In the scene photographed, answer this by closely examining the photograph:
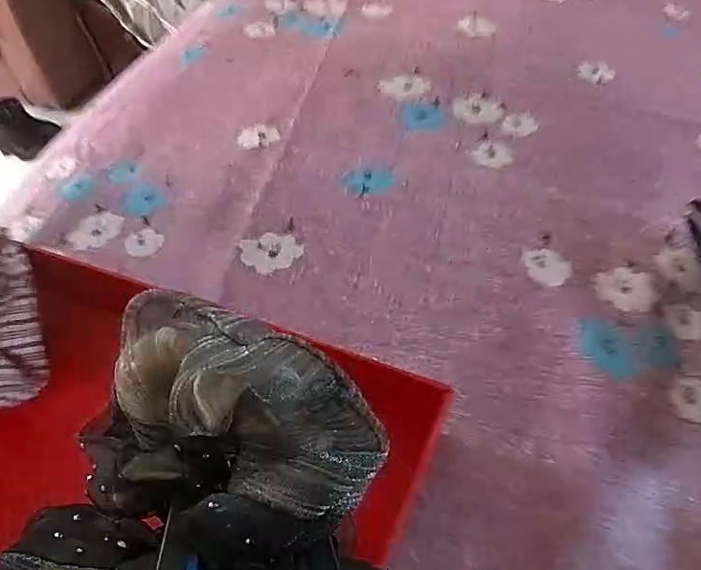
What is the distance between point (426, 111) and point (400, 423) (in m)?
0.176

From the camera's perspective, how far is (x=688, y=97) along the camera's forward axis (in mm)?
300

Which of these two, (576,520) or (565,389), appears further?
(565,389)

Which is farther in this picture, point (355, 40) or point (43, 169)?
point (355, 40)

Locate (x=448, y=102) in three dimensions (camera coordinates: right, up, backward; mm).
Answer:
(55, 97, -302)

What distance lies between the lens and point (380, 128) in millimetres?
293

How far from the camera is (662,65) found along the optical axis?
319 millimetres

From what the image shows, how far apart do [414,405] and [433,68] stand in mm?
217

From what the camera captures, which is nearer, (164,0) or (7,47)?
(164,0)

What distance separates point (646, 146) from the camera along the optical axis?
275mm

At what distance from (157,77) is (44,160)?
8.7 cm

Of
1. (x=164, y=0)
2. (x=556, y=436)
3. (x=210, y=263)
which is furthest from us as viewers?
(x=164, y=0)

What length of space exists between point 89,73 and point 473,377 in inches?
71.84

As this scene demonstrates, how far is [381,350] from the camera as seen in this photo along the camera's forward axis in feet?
0.715

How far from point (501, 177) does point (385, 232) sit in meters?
0.064

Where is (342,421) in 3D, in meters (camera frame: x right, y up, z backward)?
(-0.001, -0.026, -0.109)

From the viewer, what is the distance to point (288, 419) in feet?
0.352

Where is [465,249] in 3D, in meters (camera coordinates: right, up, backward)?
(0.048, 0.015, -0.242)

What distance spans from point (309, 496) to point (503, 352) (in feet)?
0.430

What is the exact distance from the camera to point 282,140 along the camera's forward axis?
29.4 centimetres

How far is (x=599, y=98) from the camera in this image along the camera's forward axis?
300 millimetres

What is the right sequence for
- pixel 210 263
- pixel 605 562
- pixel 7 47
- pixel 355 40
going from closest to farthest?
pixel 605 562 < pixel 210 263 < pixel 355 40 < pixel 7 47

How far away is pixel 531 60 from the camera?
1.059 feet
